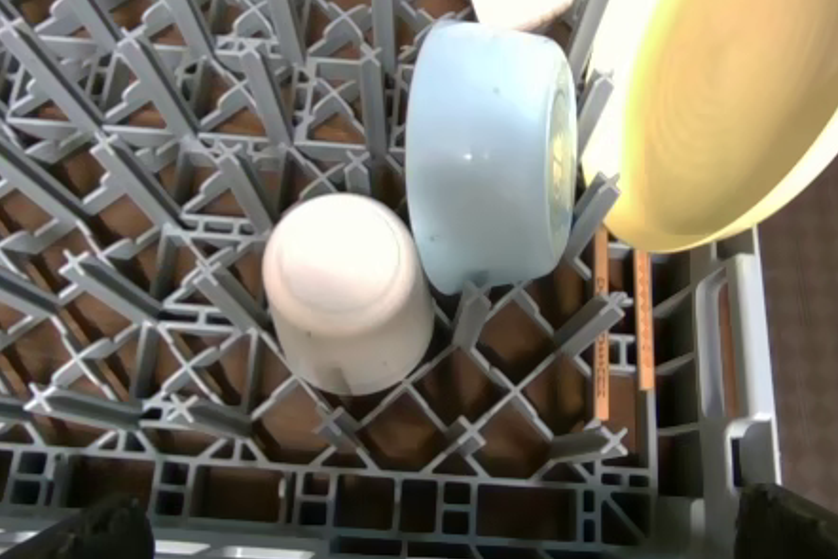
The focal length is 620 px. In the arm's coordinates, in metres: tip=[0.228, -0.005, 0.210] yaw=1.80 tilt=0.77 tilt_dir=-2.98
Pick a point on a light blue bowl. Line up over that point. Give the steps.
Light blue bowl: pixel (493, 93)
Going straight down, the gripper lands at: (406, 507)
Offset right in the image ≈ 0.026 m
Offset up in the image ≈ 0.144 m
Image right, in the arm's axes = (cos(yaw), sin(yaw)) = (cos(1.80), sin(1.80)) = (-0.227, 0.974)
Image up, in the arm's axes = (-sin(yaw), cos(yaw)) = (-0.974, -0.227)
Move = offset right × image right + offset up × image up = 0.026 × (-0.227, 0.974) + 0.144 × (-0.974, -0.227) = (-0.146, -0.007) m
New position = tip + move = (0.228, -0.005) + (-0.146, -0.007) = (0.082, -0.012) m
Distance to move = √((-0.146)² + (-0.007)²) = 0.146 m
Lined up before moving (within 0.02 m)? 0.146 ≥ 0.02, so no
